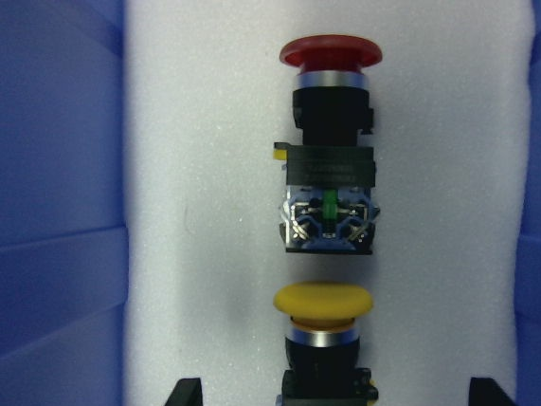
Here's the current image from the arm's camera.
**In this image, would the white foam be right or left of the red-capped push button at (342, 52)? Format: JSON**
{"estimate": "left"}

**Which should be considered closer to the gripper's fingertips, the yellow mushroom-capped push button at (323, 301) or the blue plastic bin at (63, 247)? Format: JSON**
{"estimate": "yellow mushroom-capped push button"}

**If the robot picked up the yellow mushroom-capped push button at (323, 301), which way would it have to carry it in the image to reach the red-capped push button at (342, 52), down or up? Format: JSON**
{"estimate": "up"}

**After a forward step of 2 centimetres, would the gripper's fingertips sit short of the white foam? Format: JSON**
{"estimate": true}

